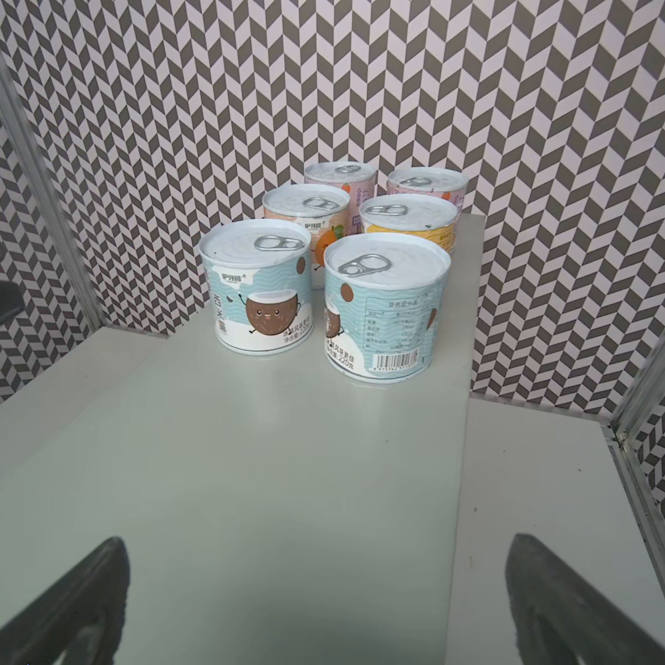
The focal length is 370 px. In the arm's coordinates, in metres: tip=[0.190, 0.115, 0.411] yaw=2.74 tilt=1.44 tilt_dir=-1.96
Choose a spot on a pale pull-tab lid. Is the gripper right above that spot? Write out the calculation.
Pale pull-tab lid: pixel (369, 264)
Where the gripper would land: (319, 656)
Error right in the picture ≈ 0.038 m
Error up in the picture ≈ 0.155 m
Picture right, in the arm's axes = (cos(yaw), sin(yaw)) = (cos(2.74), sin(2.74)) = (-0.920, 0.391)
Picture up, in the arm's axes = (-sin(yaw), cos(yaw)) = (-0.391, -0.920)
Move = error right · picture right + error up · picture up = 0.038 · (-0.920, 0.391) + 0.155 · (-0.391, -0.920) = (-0.096, -0.128) m
Goal = tip + move = (0.190, 0.115) + (-0.096, -0.128) = (0.094, -0.013) m
Length of the move = √((-0.096)² + (-0.128)²) = 0.160 m
Lined up (within 0.02 m)? 0.160 ≥ 0.02, so no
